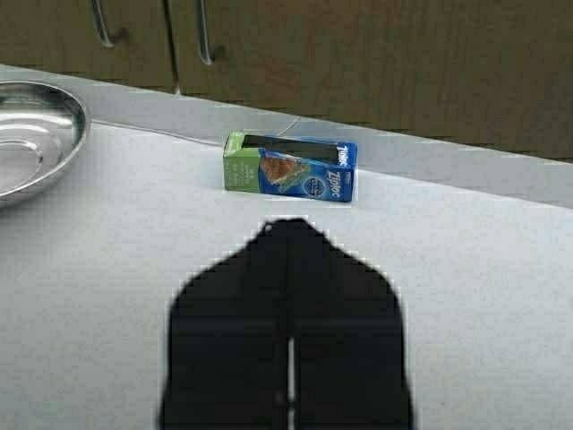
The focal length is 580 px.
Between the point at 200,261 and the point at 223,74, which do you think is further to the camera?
the point at 200,261

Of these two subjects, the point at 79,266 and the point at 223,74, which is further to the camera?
the point at 79,266

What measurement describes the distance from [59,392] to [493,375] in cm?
43.9

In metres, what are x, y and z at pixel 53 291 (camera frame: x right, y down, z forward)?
(-0.291, 0.105, 0.652)

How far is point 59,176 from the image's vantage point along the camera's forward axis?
748mm

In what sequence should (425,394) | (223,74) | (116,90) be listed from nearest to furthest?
(223,74) < (425,394) < (116,90)

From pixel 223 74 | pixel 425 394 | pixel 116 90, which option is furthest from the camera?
pixel 116 90

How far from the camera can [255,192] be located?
2.546 ft

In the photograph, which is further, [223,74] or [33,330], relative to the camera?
[33,330]

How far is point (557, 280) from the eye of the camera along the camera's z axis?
2.251 feet

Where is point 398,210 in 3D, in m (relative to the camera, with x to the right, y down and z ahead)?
(0.117, 0.015, 0.759)

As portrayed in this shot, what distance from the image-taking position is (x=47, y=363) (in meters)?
0.589

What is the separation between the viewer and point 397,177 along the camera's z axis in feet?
2.608

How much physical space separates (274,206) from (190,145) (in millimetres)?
174

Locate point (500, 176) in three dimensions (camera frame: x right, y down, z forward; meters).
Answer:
(0.245, -0.030, 0.741)

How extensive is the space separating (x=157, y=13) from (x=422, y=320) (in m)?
0.433

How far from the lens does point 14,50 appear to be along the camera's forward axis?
0.422 metres

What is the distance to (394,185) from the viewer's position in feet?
2.592

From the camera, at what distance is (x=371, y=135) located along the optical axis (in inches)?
29.37

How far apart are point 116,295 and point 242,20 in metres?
0.403

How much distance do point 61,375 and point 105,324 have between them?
6.7 cm

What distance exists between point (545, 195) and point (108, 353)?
21.98 inches

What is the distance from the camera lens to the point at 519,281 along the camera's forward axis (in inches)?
26.89
